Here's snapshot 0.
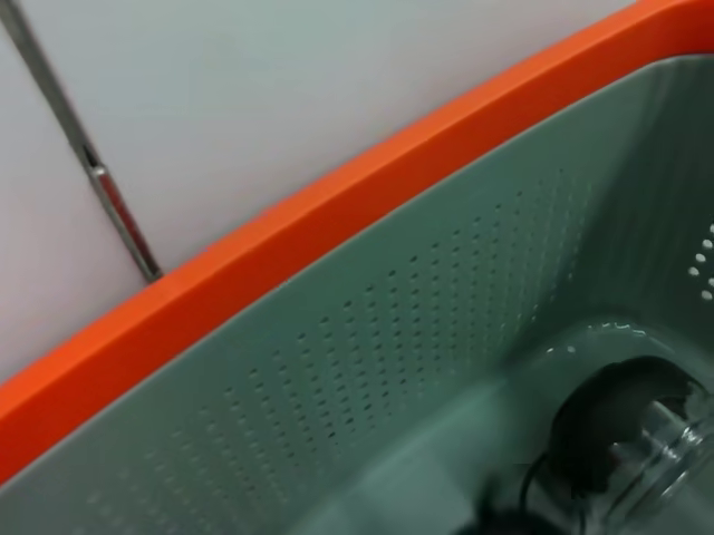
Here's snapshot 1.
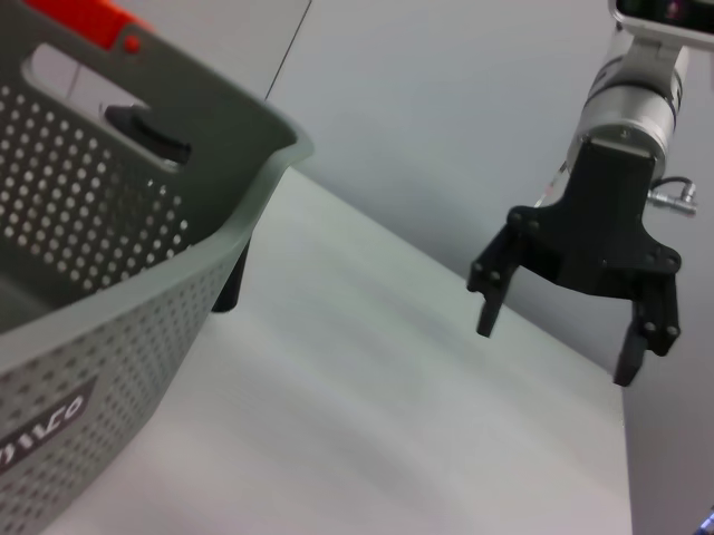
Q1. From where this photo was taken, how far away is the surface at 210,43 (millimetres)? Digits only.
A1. 832

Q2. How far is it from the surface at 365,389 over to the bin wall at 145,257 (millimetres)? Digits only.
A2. 216

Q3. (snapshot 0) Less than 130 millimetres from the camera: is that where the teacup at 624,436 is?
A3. no

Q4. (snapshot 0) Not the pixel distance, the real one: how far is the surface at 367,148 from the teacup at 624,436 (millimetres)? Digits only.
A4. 149

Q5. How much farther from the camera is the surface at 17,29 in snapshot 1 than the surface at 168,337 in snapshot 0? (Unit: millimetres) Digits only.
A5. 191

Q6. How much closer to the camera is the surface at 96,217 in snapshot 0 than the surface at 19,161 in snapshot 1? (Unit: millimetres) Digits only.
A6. 215

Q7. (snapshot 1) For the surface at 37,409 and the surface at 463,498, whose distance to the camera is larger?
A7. surface at 463,498

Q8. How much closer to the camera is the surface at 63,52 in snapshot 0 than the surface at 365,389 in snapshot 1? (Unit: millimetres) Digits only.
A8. 382

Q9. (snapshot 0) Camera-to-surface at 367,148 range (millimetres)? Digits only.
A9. 230

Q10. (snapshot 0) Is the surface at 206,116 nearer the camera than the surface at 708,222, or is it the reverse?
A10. surface at 206,116

